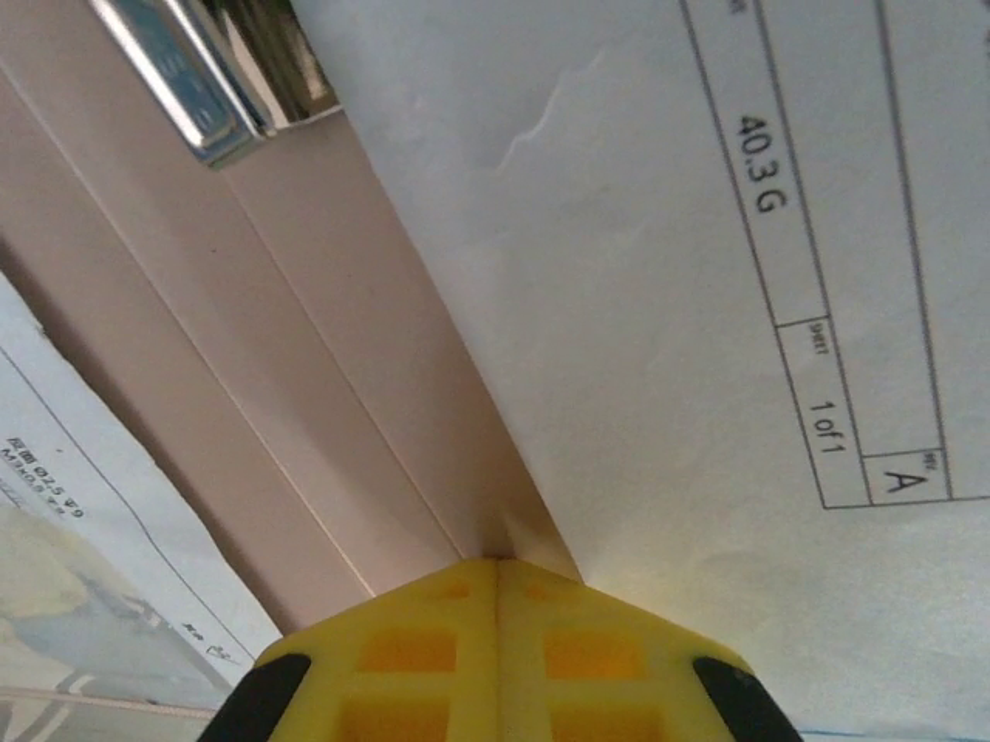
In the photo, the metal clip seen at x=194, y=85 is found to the left of the gripper.
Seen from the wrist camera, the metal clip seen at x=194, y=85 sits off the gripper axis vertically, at 7.1 centimetres up.
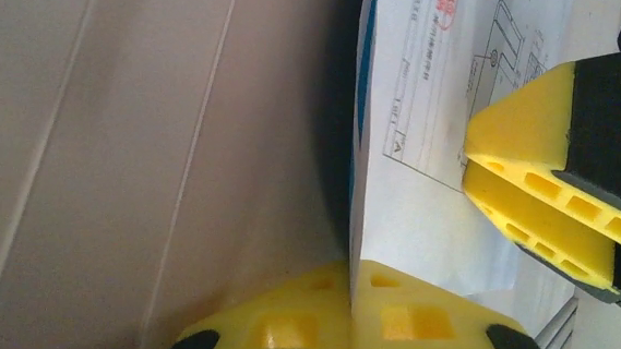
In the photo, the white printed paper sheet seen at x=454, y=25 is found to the right of the gripper.
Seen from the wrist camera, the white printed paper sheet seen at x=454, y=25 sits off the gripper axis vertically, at 4.1 centimetres up.
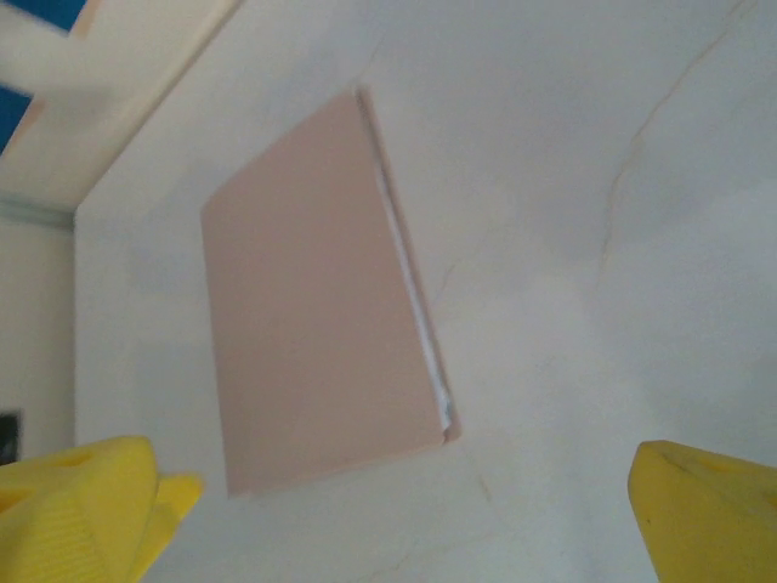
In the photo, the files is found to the right of the gripper.
